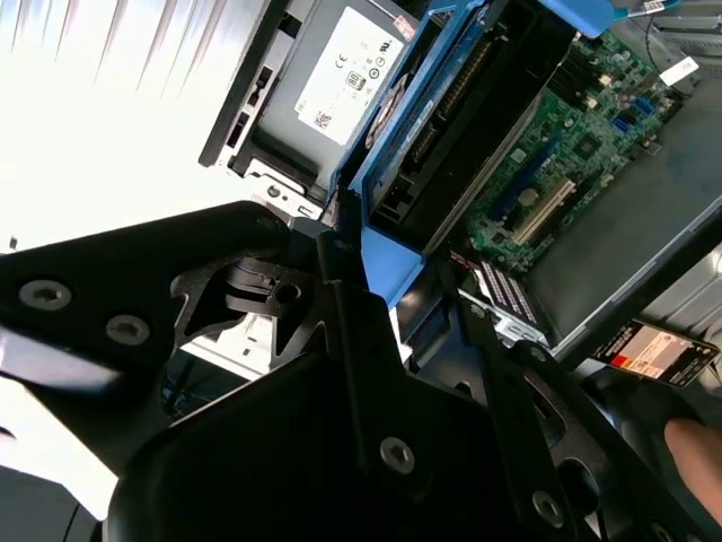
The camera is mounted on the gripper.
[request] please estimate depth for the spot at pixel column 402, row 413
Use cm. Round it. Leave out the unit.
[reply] 7
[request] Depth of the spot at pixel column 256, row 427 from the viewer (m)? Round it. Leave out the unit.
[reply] 0.07
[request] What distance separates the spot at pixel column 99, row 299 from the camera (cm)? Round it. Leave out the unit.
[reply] 7
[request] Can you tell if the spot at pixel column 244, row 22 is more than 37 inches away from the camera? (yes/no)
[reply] no
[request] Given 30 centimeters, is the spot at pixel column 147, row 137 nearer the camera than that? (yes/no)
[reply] no
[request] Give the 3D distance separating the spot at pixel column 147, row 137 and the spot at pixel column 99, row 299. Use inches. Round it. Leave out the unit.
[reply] 19
